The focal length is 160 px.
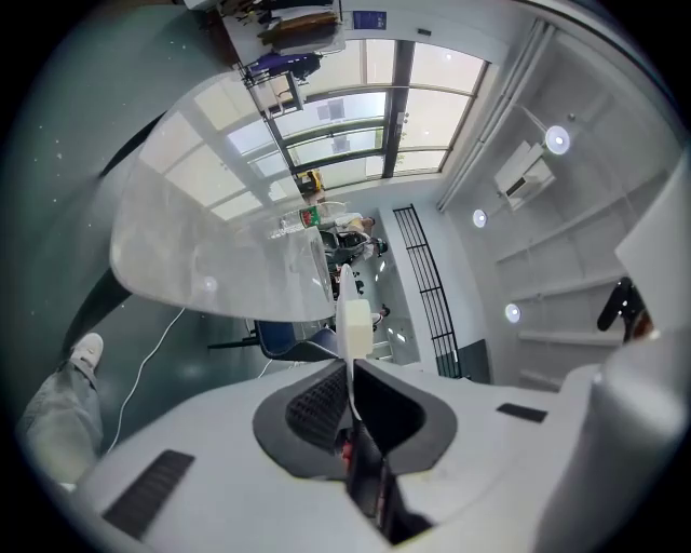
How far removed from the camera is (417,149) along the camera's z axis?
3417mm

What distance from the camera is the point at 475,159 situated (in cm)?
295.7

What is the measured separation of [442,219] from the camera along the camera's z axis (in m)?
5.136

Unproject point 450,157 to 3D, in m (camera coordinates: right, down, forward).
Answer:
(2.958, -3.433, 3.579)

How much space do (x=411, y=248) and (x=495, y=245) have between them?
2.850 m

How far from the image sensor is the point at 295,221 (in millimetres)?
490

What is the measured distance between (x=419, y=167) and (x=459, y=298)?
4273 millimetres

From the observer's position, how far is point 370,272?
6953 millimetres

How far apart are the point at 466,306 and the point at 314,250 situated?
560.2 cm

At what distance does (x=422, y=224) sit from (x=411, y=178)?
160.4 cm

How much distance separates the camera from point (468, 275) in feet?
15.516

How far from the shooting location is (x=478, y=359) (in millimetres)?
4294

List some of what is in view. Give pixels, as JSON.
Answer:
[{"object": "food", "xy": [353, 327]}]

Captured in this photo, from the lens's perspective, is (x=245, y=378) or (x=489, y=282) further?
(x=489, y=282)

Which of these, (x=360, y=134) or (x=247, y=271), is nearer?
(x=247, y=271)

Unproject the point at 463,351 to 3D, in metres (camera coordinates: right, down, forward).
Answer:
(3.803, 2.431, 4.402)

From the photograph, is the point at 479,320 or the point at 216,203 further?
the point at 479,320

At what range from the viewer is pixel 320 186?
3.804 meters
